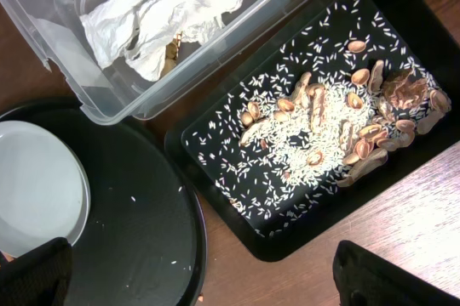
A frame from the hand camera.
Tell me the sideways distance I'd have to cover to line up with the plate at x=25, y=192. I need it in mm. Leave out the unit. Use signs: + is right.
Answer: -241
Determine the axial distance between the fingertips and the plate at x=25, y=192. I need it in mm. Leave out the unit.
Answer: 243
